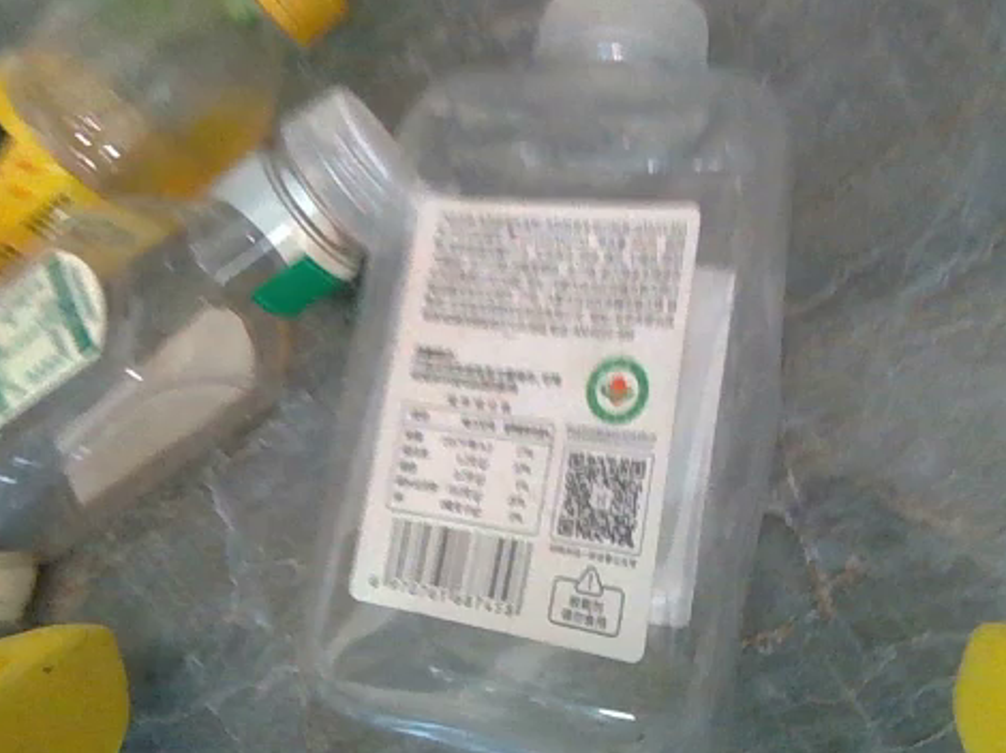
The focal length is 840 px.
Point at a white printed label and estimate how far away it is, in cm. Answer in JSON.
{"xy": [512, 520], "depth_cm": 15.8}
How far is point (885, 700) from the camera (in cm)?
17.8
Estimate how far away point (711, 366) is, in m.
0.155
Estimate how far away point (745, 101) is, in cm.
16.5
